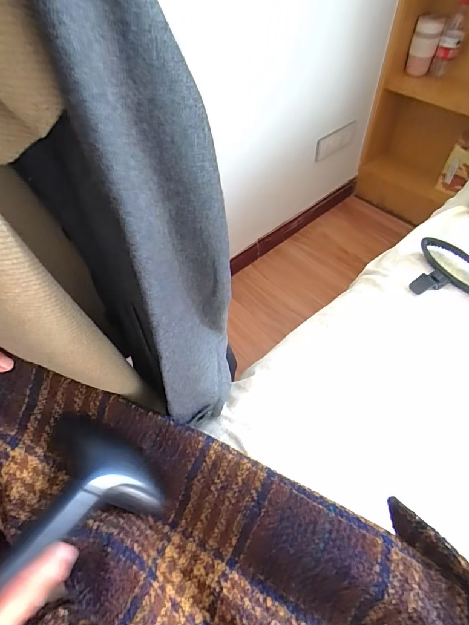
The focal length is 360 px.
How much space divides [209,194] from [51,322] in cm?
15.9

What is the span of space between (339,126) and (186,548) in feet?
4.220

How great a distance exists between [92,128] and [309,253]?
4.000ft

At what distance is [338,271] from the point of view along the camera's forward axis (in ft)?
4.154

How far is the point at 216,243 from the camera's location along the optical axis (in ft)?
1.084

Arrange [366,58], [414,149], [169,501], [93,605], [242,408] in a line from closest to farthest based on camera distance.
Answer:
[93,605] → [169,501] → [242,408] → [366,58] → [414,149]

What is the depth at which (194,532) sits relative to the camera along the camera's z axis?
38.7cm

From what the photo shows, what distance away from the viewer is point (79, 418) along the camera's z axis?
41.8 cm

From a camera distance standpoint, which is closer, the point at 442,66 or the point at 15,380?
the point at 15,380

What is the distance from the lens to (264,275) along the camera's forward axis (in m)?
1.308

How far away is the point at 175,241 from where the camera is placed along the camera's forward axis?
32.5cm

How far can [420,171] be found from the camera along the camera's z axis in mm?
1330

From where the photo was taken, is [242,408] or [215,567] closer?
[215,567]

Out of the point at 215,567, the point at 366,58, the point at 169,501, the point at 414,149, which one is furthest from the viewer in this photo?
the point at 414,149

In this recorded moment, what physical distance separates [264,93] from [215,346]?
2.256ft

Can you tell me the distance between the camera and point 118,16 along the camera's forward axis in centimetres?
19.2

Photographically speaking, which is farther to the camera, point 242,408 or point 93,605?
point 242,408

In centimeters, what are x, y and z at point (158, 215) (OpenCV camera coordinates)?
(-6.1, -7.7, 29.0)

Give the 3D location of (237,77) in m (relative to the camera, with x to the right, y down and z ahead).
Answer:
(0.006, -0.479, 0.755)

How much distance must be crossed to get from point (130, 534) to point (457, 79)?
1.460 m

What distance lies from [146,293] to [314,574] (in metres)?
0.320

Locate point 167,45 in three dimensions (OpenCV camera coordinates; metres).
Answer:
(-0.038, -0.151, 0.211)

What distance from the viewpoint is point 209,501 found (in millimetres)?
384
